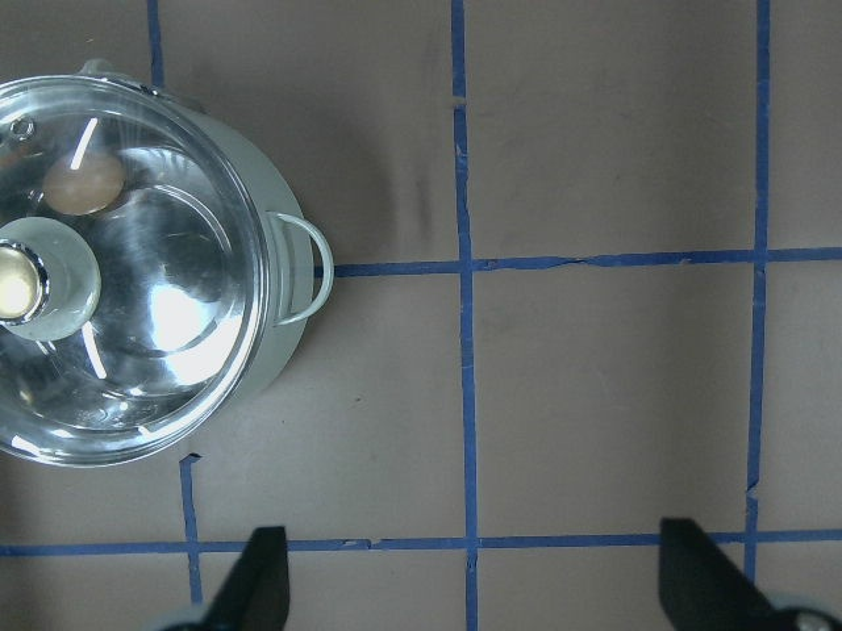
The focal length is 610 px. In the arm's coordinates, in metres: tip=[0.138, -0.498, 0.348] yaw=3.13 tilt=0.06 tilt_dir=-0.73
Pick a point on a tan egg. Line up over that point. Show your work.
Tan egg: at (86, 189)
Going straight down, the gripper lands at: (459, 363)
Gap right in the image ≈ -0.263 m
Gap up in the image ≈ 0.138 m
Image right, in the arm's axes = (cos(yaw), sin(yaw)) = (cos(3.13), sin(3.13)) = (-1.000, 0.012)
Image up, in the arm's axes = (-sin(yaw), cos(yaw)) = (-0.012, -1.000)
Move = gap right * image right + gap up * image up = -0.263 * (-1.000, 0.012) + 0.138 * (-0.012, -1.000) = (0.261, -0.141) m
Goal = tip + move = (0.138, -0.498) + (0.261, -0.141) = (0.399, -0.639) m
Length of the move = sqrt(0.261^2 + (-0.141)^2) = 0.297 m
Lined up before moving (within 0.02 m)? 0.297 >= 0.02, so no
